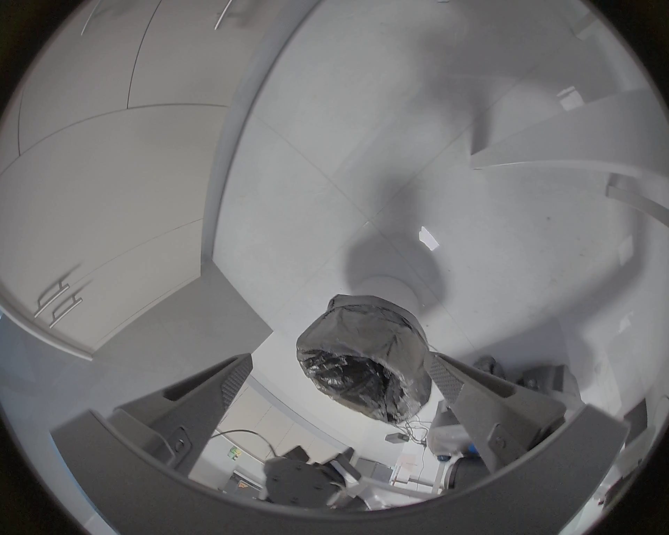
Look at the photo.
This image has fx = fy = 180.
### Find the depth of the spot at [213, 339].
~68.5cm

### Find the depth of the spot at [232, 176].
~51.7cm

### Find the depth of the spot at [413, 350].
~24.0cm

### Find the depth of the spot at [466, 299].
~36.9cm

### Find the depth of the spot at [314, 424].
~187.9cm

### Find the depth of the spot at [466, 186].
~27.3cm

